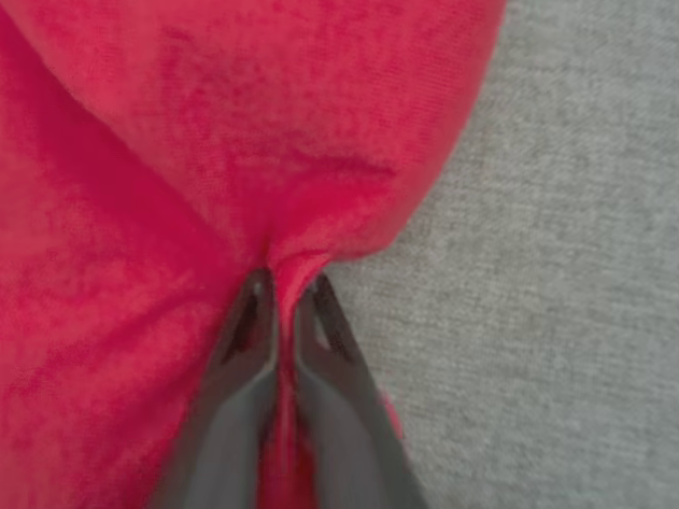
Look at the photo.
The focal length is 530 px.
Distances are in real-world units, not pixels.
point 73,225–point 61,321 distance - 18 millimeters
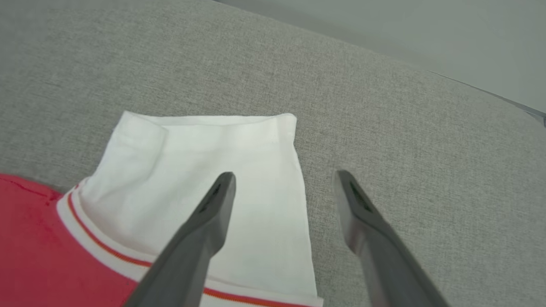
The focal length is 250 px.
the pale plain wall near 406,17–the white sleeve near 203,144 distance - 490 millimeters
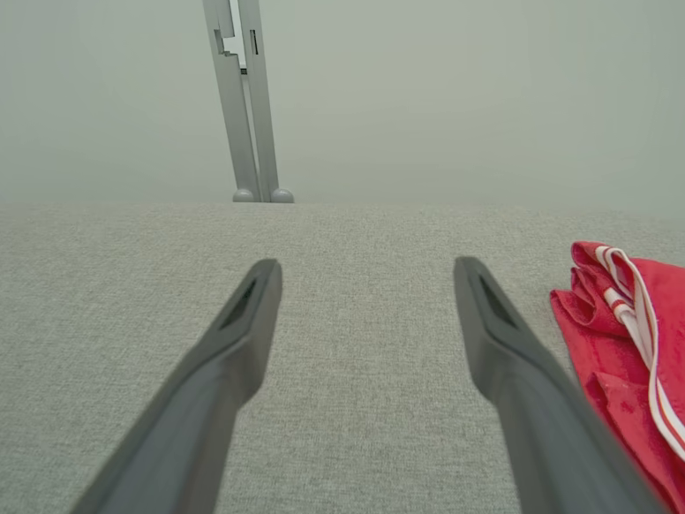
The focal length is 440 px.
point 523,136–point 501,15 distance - 190 millimeters
